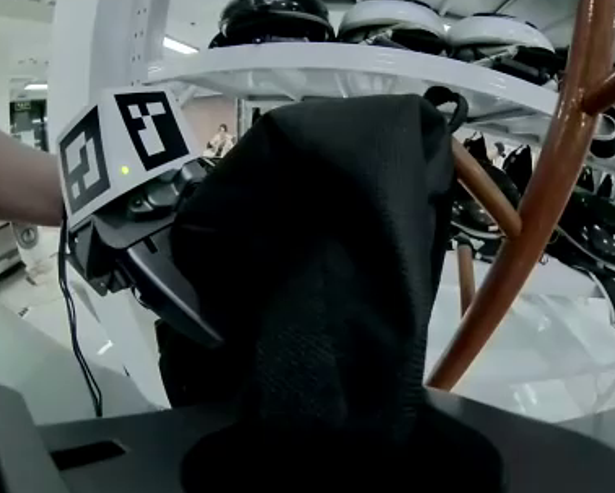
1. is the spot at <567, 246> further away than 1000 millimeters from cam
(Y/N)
N
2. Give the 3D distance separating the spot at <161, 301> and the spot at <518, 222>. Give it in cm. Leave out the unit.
26.1
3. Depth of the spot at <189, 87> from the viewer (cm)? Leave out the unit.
64.1
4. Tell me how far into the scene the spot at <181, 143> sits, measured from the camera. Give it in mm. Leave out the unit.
176
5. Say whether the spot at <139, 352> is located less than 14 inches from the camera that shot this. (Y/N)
N
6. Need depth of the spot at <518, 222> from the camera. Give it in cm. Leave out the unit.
13.9
